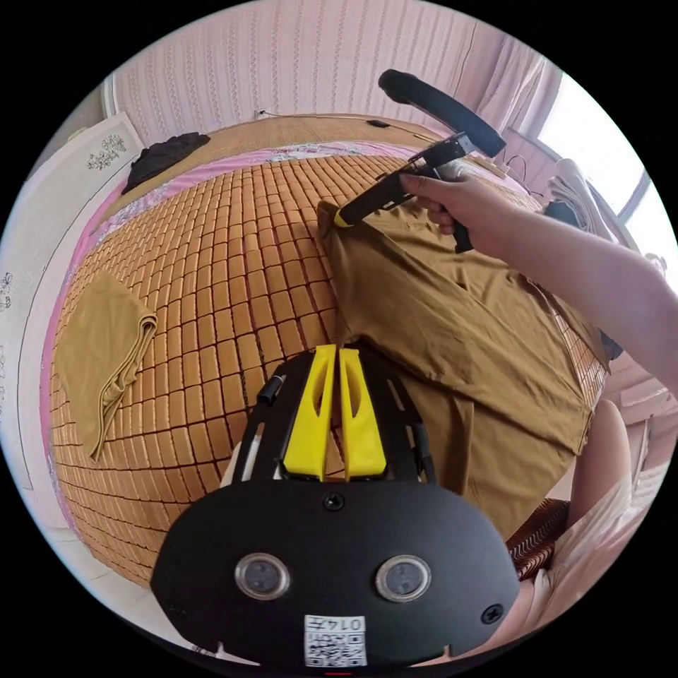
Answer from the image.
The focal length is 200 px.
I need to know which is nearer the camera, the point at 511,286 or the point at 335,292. the point at 335,292
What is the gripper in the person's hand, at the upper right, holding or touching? It is gripping the corner of a piece of brown fabric.
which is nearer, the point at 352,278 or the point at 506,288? the point at 352,278
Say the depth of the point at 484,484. about 17.7 centimeters
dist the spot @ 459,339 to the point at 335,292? about 17.9 centimeters
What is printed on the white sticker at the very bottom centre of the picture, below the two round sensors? A QR code with a label
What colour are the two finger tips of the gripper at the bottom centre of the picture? Yellow
